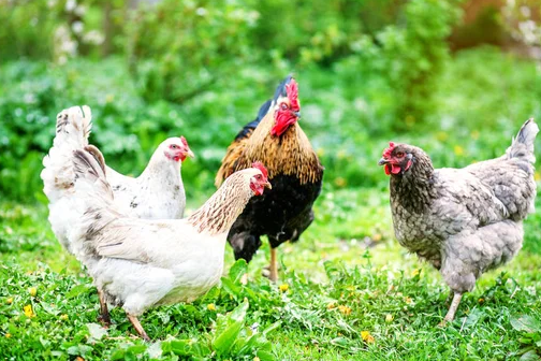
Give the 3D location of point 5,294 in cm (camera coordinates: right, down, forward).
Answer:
(-175, 76, 396)

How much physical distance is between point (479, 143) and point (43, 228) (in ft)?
18.7

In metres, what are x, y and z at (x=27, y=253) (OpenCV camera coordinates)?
(-2.08, 0.62, 5.14)

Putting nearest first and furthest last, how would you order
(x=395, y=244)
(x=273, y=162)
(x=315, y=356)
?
(x=315, y=356), (x=273, y=162), (x=395, y=244)

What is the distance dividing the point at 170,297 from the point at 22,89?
227 inches

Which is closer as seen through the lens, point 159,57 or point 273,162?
point 273,162

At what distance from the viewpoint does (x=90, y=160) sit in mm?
3796

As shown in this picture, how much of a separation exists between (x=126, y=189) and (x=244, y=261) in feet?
3.29

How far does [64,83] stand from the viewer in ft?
26.8

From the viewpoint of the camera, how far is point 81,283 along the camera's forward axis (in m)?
4.33

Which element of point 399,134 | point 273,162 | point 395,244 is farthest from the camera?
point 399,134

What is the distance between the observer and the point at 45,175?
13.7ft

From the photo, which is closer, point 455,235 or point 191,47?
point 455,235

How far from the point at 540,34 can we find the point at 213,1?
17.3 feet

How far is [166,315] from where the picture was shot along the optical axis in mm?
4091

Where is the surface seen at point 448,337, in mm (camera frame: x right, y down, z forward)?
(1184, 1049, 4068)

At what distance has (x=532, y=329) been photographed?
3.92m

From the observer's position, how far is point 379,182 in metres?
7.61

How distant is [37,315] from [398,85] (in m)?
7.42

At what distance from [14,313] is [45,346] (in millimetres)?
403

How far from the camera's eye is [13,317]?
144 inches

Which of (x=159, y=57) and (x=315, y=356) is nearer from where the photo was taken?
(x=315, y=356)

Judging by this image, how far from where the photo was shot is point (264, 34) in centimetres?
1225
